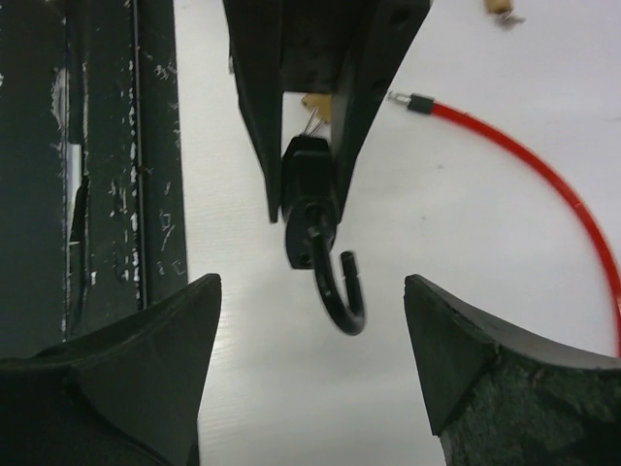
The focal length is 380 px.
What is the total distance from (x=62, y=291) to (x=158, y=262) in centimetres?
8.2

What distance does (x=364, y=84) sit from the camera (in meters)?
0.17

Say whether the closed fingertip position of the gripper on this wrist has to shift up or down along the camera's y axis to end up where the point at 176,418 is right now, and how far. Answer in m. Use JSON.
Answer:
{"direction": "down", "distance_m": 0.030}

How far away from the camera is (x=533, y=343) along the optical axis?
0.08 meters

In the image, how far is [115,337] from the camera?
0.281ft

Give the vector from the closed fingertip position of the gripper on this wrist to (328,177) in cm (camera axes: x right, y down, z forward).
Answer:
(0.8, -4.7, 3.2)

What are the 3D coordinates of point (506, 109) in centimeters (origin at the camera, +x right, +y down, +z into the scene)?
(21.9, -14.6, 43.1)

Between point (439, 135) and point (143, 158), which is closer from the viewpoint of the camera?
point (143, 158)

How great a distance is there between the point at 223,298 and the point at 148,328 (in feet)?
0.87

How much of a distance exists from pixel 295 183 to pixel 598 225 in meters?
0.40

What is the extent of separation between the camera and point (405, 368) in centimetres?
35.9

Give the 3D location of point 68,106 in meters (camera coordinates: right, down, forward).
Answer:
(-0.238, -0.127, 0.363)

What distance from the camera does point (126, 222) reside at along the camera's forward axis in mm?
351

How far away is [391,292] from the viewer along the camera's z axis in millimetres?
372

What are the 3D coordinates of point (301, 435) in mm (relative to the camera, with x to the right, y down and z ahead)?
(-11, 176, 336)

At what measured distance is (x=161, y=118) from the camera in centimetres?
37.9

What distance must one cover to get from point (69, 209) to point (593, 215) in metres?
0.54

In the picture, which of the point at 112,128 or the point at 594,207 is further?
the point at 594,207

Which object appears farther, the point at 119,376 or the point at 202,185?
the point at 202,185

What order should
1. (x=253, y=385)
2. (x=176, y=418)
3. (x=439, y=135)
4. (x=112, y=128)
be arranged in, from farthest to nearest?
(x=439, y=135)
(x=112, y=128)
(x=253, y=385)
(x=176, y=418)

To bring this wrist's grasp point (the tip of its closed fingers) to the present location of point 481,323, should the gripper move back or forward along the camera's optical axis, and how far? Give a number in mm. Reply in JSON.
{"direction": "back", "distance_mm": 55}

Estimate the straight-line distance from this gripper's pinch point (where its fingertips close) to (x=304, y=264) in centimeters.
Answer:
5.0

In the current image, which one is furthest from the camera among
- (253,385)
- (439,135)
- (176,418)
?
(439,135)

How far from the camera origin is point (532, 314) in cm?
38.7

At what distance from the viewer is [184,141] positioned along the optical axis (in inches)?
14.63

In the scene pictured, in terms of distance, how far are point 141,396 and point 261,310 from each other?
274 mm

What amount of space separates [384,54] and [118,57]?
337mm
